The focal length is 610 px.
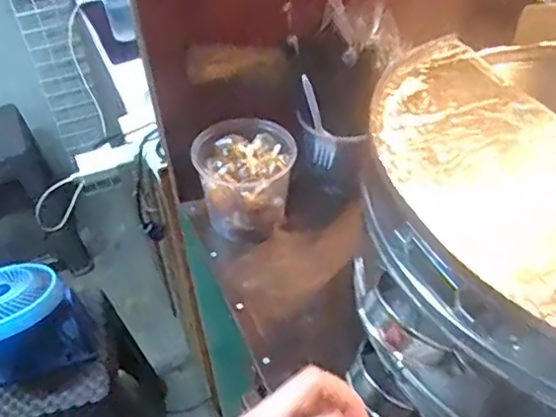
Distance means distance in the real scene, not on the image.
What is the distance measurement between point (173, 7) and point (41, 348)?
751 mm

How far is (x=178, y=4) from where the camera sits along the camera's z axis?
2.275ft

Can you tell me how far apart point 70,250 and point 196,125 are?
142.5cm

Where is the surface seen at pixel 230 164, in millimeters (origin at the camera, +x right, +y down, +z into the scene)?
(-55, -50, 703)

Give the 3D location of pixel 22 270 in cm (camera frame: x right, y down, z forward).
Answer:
(-46.6, 11.2, 110.1)

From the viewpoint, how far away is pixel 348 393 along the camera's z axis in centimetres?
35.5

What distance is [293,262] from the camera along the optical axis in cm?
70.3

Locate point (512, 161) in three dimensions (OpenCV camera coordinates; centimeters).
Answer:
(17.7, -3.6, 47.3)

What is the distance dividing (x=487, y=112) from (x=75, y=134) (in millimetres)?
1788

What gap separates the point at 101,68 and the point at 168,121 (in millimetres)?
1309

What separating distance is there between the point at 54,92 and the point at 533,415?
5.908 ft

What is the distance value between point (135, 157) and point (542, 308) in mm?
793

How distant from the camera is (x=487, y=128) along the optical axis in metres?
0.505

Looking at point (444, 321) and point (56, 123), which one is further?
point (56, 123)

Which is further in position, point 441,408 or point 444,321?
point 441,408

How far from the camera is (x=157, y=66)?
2.341 ft

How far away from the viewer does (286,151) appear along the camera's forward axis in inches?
26.97

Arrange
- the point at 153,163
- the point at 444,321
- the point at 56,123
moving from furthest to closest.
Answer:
the point at 56,123 > the point at 153,163 > the point at 444,321

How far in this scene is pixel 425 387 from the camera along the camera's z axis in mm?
512

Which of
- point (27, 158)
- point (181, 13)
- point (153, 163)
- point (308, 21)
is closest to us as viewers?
point (181, 13)

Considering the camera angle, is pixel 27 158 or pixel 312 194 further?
pixel 27 158

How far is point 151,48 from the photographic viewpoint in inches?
27.31

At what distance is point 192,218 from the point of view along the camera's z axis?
76.6 cm
